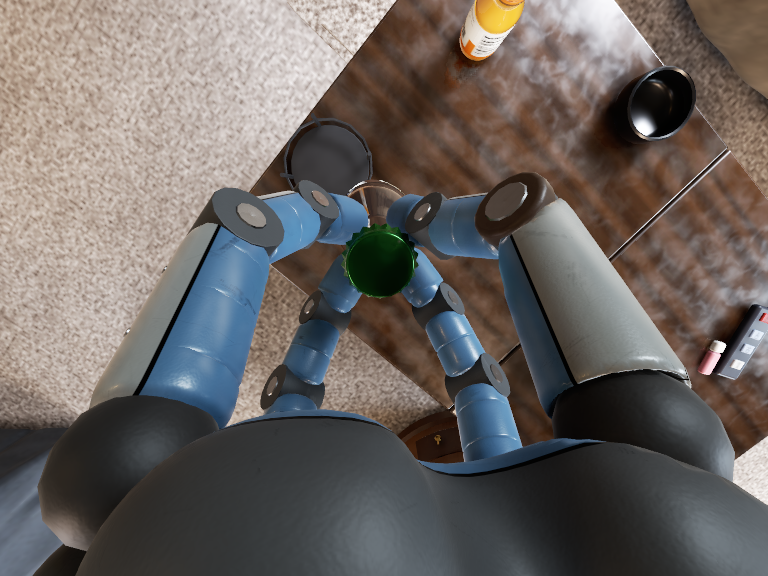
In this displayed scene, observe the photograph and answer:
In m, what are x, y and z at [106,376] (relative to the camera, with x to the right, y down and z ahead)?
(-0.046, 0.015, 0.055)

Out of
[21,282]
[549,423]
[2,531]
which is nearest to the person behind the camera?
[549,423]

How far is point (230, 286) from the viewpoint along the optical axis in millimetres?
73

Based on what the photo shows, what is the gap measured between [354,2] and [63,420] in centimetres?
159.7

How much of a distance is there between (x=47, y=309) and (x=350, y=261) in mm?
1387

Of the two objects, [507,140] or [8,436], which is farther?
[8,436]

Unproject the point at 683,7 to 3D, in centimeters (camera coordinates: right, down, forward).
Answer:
(78.0, -73.1, 86.5)

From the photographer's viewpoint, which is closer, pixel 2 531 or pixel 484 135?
pixel 484 135

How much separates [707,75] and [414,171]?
1002 millimetres

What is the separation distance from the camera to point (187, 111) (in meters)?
0.908

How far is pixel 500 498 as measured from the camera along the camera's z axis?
4.7cm

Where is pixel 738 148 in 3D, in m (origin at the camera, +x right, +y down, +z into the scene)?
(1.020, -0.401, 0.955)

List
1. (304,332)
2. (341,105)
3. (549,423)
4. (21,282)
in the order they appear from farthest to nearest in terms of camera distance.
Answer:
(21,282) > (549,423) > (341,105) > (304,332)

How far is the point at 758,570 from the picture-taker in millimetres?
33

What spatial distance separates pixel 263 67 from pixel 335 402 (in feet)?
3.368

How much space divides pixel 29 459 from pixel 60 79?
1.066 m

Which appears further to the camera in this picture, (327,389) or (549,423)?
(327,389)

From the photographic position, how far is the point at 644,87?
1.613 feet

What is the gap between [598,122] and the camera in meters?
0.507

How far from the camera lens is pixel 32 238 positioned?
0.987 m

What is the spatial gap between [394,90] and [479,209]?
47.5cm

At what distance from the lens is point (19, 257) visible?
1.000 metres

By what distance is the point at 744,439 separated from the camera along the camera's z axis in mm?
659
